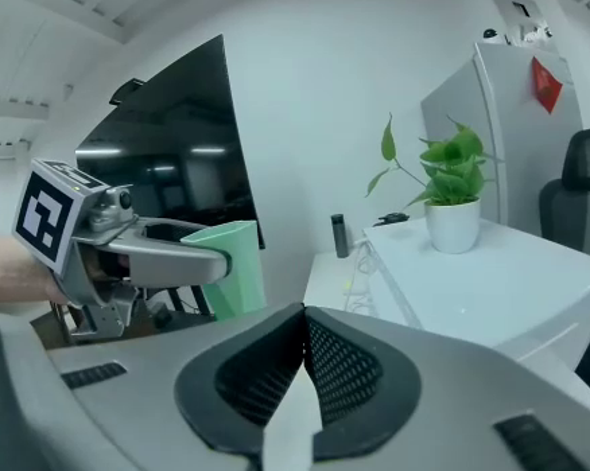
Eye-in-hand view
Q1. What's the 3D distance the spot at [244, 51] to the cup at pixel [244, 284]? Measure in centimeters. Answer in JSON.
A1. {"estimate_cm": 139.7}

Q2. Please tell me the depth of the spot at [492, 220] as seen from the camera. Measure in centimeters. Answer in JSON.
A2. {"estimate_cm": 52.7}

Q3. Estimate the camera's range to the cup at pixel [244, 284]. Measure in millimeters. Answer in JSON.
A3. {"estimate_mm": 187}

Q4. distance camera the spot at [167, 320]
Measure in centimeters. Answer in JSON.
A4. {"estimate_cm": 98.5}

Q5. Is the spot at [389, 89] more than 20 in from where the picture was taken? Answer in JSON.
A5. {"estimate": true}

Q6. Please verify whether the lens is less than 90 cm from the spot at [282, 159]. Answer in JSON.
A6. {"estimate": false}

